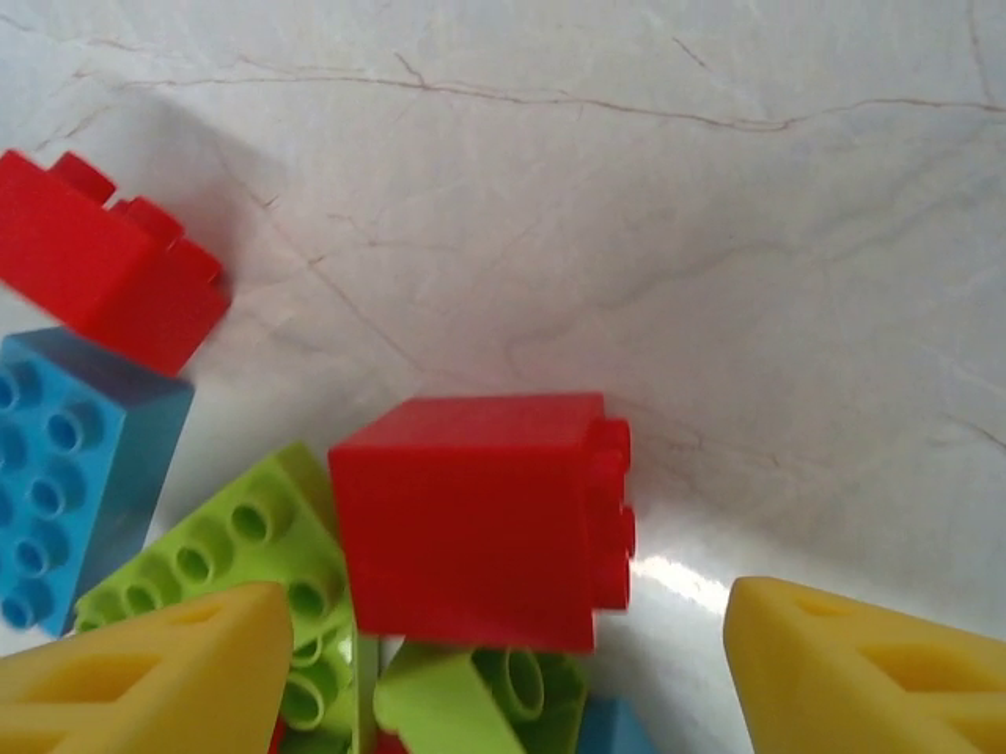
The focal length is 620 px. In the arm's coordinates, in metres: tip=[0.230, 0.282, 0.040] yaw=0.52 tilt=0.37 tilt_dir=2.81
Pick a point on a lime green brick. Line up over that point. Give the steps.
Lime green brick: at (445, 699)
Where the gripper would land: (505, 611)
Gap right in the image ≈ -0.009 m
Gap up in the image ≈ -0.016 m
Image right, in the arm's axes = (cos(yaw), sin(yaw)) = (cos(0.52), sin(0.52)) = (0.868, 0.497)
Image up, in the arm's axes = (-sin(yaw), cos(yaw)) = (-0.497, 0.868)
Move = gap right × image right + gap up × image up = -0.009 × (0.868, 0.497) + (-0.016) × (-0.497, 0.868) = (0.000, -0.018) m
New position = tip + move = (0.230, 0.282) + (0.000, -0.018) = (0.230, 0.264) m
Distance to move = √(0.000² + (-0.018)²) = 0.018 m
Lined up to begin with (within 0.02 m)? 0.018 < 0.02, so yes
